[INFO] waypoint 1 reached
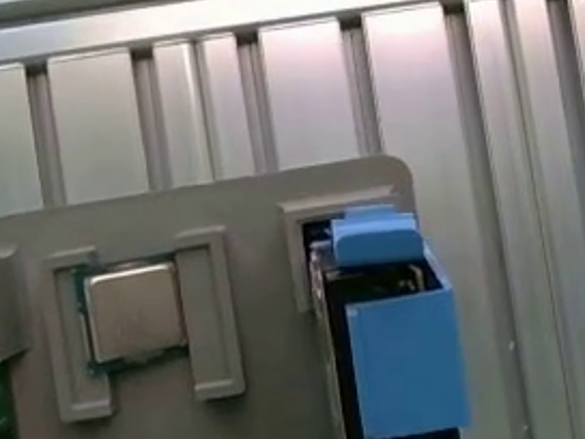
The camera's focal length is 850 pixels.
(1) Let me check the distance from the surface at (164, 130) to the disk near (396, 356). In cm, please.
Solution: 18.2
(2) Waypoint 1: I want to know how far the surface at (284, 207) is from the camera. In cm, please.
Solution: 30.8
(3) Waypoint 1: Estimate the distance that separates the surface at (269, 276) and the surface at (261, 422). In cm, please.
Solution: 5.3
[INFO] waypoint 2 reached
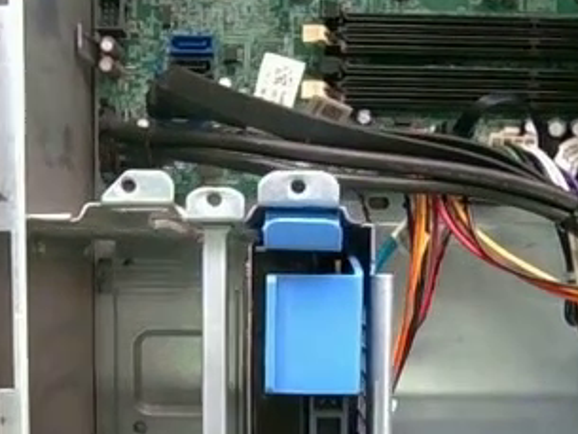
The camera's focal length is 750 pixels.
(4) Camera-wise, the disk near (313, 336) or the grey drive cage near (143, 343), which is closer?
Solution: disk
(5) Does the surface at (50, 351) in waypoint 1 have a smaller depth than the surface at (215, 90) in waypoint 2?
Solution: Nope
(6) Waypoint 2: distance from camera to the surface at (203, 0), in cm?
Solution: 30.9
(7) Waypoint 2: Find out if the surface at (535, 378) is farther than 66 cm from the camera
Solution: Nope
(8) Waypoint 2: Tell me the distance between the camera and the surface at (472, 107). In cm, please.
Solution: 29.0
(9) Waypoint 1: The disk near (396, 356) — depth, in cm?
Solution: 16.1
